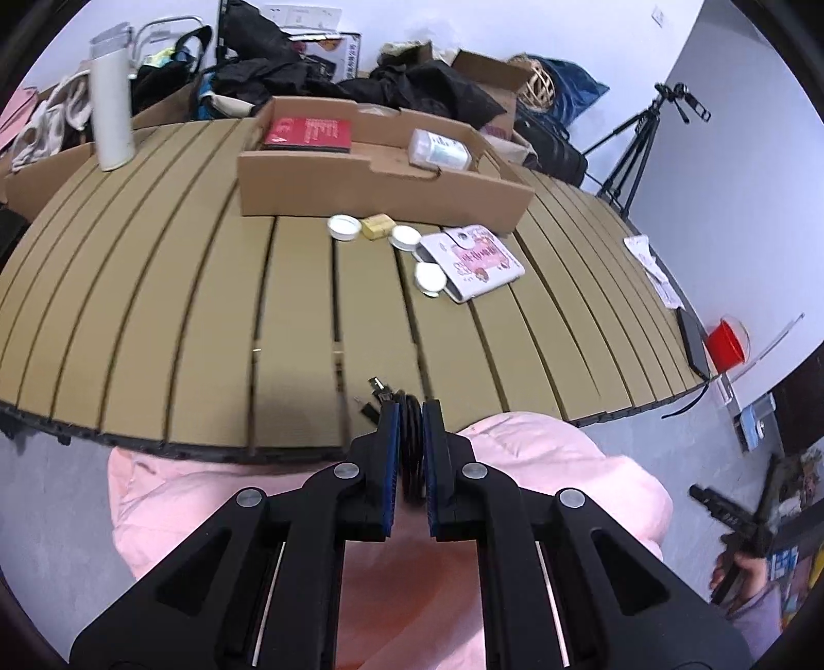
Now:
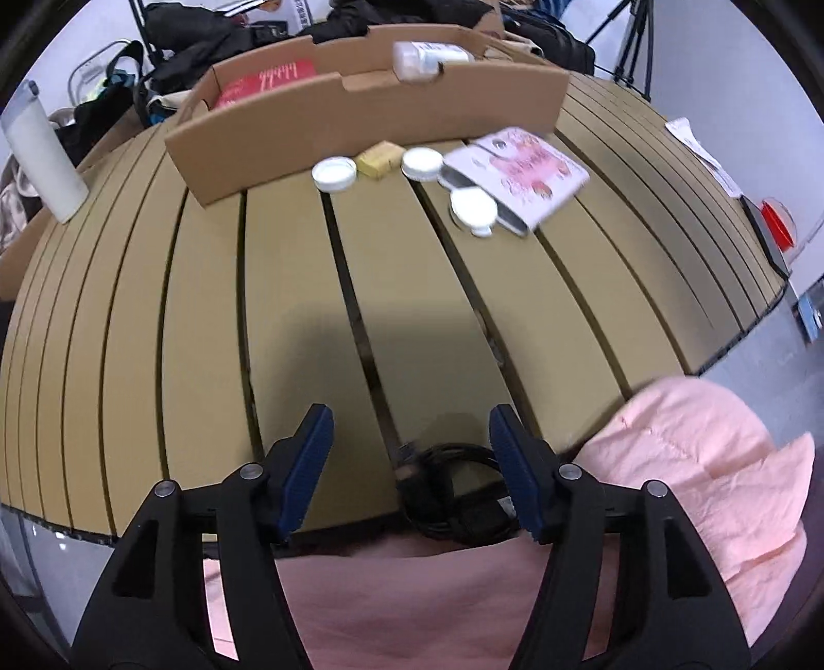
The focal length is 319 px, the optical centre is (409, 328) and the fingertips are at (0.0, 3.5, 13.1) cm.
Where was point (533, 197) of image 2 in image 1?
[473, 278]
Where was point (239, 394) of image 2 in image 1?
[245, 360]
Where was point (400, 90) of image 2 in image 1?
[406, 180]
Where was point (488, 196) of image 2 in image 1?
[442, 271]
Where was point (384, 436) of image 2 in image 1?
[338, 404]
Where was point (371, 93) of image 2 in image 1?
[386, 176]
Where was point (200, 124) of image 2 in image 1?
[261, 158]
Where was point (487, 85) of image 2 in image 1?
[469, 191]
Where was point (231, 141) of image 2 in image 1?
[281, 179]
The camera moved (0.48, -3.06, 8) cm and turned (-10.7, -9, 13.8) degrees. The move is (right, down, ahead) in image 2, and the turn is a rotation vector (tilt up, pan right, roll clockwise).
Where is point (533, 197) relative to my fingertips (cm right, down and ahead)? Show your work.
In image 1: (473, 278)
Lens distortion: too large to triangulate
Depth ≈ 17.2 cm
Right of the camera ≈ 7.6 cm
Down from the camera ≈ -8.0 cm
From the fingertips = (right, down, depth) − fingertips = (7.6, -8.0, 17.2) − (0.0, 3.5, 13.1) = (7.6, -11.5, 4.1) cm
Between the fingers? no
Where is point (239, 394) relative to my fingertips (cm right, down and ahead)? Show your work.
In image 1: (245, 360)
Lens distortion: noticeable, but triangulation still works here
Without the rotation = (245, 360) rotated by (10.7, 9, -13.8) degrees = (309, 330)
Disparity in x = 309 − 239 = 70 px
Pixels from centre = 309 − 409 = -100 px
Depth = (focal length × move right − pixels from centre × move ahead) / disparity = (319 × 0.48 − (-100) × 8) / 70 = (153.12 − (-800)) / 70 = 953.12 / 70 = 13.6 cm
Right of the camera ≈ -8.2 cm
Down from the camera ≈ 3.2 cm
From the fingertips = (right, down, depth) − fingertips = (-8.2, 3.2, 13.6) − (0.0, 3.5, 13.1) = (-8.2, -0.3, 0.5) cm
Between the fingers? no
